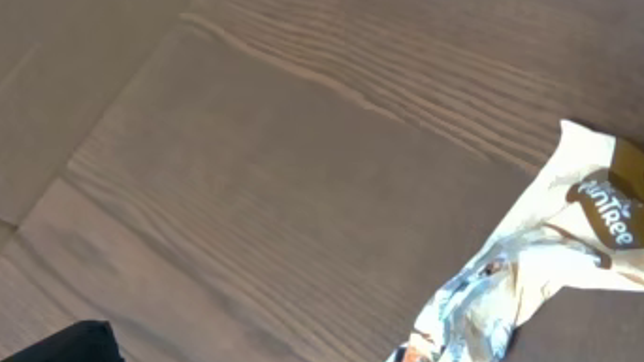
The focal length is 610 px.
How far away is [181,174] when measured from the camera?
56.3 centimetres

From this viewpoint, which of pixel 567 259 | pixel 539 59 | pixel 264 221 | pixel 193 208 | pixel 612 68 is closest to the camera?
pixel 567 259

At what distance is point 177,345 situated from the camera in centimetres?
49.9

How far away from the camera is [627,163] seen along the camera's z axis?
1.208ft

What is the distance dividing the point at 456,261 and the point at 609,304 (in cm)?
10.5

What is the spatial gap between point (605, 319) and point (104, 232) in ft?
1.39

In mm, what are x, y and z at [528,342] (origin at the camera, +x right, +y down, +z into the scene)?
(134, 104, 388)

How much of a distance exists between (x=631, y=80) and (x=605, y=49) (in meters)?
0.03

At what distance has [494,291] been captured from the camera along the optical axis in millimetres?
365

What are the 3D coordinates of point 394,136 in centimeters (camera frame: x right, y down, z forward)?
(5.9, -3.6, 48.7)

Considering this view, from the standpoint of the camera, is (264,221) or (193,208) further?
(193,208)

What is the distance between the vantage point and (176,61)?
62.2 centimetres

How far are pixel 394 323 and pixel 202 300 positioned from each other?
0.527ft

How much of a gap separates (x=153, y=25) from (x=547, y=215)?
43.7 cm

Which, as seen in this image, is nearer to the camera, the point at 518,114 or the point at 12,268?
the point at 518,114

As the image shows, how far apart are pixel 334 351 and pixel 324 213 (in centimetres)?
10.5

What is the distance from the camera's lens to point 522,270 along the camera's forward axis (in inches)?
14.54

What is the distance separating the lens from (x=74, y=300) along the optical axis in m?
0.56

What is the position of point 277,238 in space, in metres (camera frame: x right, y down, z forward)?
(-0.033, 0.045, 0.498)

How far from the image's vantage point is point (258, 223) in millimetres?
509

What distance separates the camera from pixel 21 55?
55.4 cm

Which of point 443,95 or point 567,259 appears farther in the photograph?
point 443,95

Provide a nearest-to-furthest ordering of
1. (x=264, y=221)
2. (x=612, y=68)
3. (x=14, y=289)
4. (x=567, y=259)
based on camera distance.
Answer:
(x=567, y=259) < (x=612, y=68) < (x=264, y=221) < (x=14, y=289)
